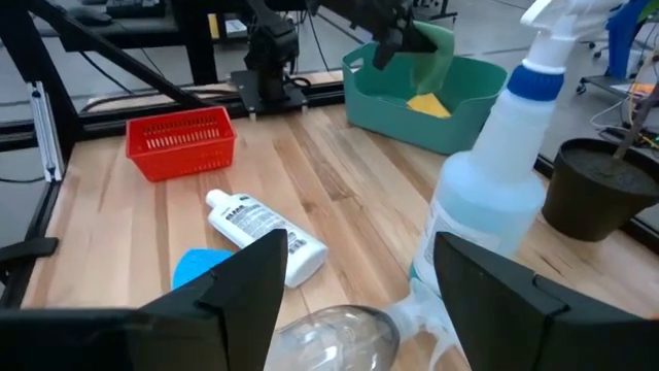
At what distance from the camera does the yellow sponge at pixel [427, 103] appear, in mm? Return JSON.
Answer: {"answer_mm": 674}
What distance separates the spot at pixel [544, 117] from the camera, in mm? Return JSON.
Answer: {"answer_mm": 232}
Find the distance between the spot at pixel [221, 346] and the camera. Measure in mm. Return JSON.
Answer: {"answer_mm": 60}
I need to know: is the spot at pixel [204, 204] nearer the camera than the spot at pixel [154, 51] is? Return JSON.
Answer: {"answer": true}
